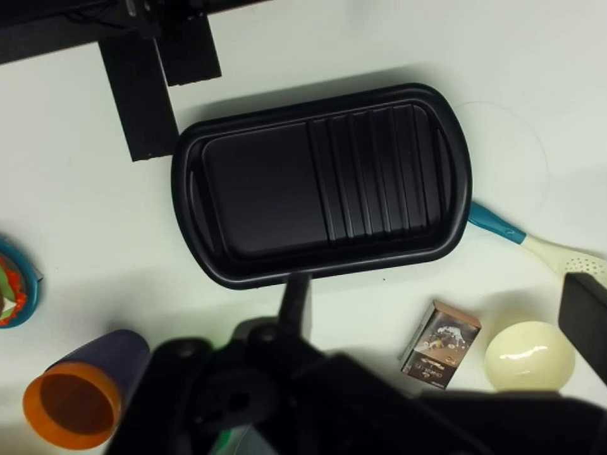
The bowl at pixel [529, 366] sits 0.43 m from the camera.
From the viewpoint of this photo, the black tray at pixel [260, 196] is 0.44 m away.
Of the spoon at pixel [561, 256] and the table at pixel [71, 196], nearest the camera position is the spoon.
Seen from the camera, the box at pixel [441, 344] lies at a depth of 0.43 m.
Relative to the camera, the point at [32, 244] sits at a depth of 0.49 m.
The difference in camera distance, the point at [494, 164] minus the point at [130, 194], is -0.06 m.
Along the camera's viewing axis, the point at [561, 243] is 0.41 m out.
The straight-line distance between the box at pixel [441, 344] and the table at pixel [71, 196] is 0.38 m.
